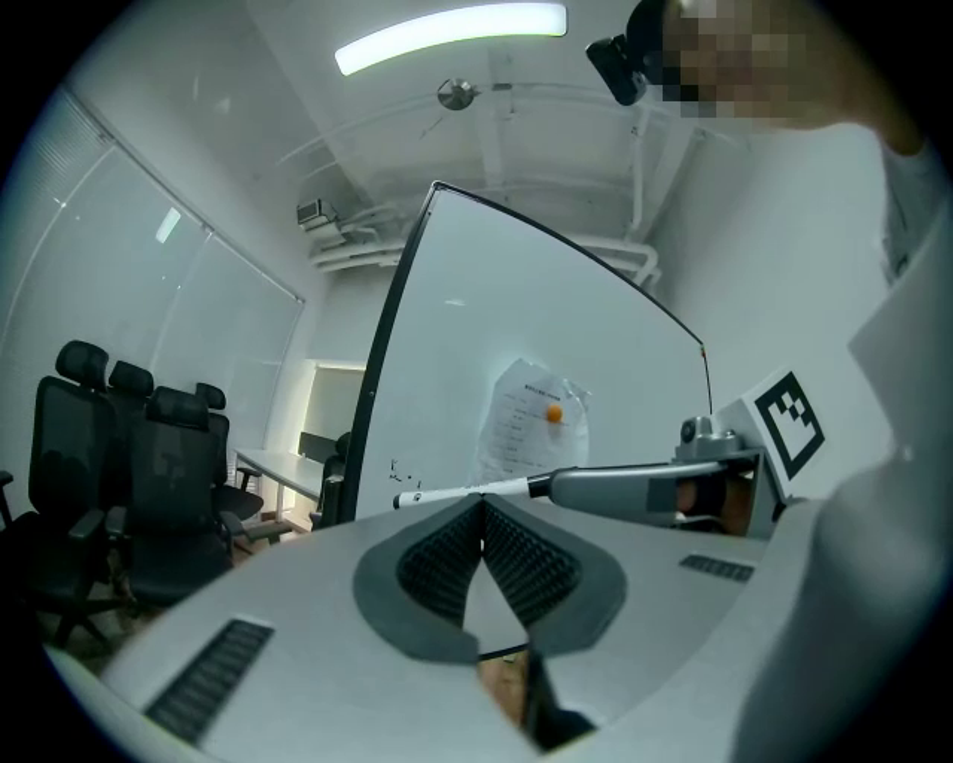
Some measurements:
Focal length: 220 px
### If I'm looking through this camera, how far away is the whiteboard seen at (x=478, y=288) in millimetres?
It's 359 mm away.

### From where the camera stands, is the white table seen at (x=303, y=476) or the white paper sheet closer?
The white paper sheet is the nearer one.

